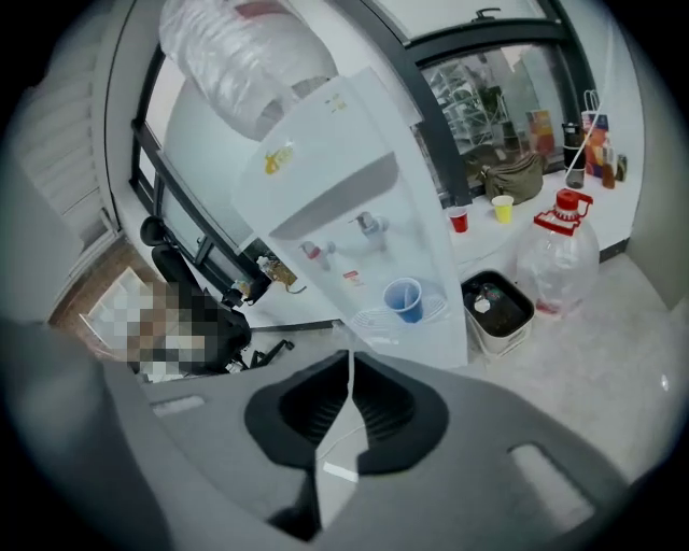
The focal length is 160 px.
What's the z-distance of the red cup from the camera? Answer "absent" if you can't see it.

Around 49 cm

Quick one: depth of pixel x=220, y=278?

Around 189 cm

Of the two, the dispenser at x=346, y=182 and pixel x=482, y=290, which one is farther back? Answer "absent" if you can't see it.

Pixel x=482, y=290

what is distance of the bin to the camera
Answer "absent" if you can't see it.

Around 48 cm

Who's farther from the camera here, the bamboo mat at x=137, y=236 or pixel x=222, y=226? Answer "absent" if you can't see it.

absent

